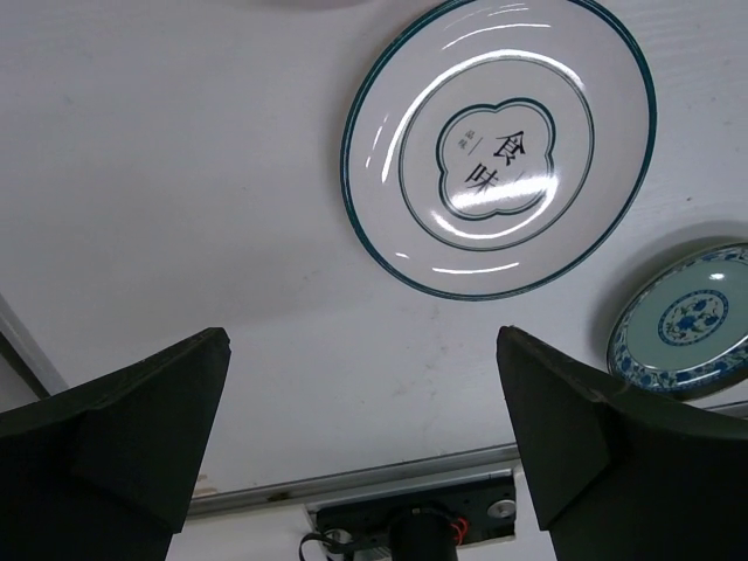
**Question:** Would the horizontal pixel coordinate of the centre be smaller than that of the teal-blue patterned plate @ (690,321)?
**Answer:** Yes

**Question:** The white ringed plate @ (497,145) should sit in the middle of the final image. Adding canvas is not allowed, only trimming: which side, right or left?
**Answer:** Left

